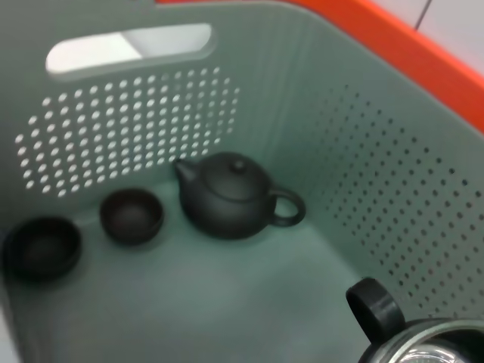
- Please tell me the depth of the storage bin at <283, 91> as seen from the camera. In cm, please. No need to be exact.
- 37cm
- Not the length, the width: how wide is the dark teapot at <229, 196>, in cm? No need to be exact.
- 8cm
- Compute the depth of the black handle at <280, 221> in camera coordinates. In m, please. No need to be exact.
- 0.39m
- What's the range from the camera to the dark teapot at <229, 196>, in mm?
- 357mm
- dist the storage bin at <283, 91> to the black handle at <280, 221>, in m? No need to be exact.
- 0.11m
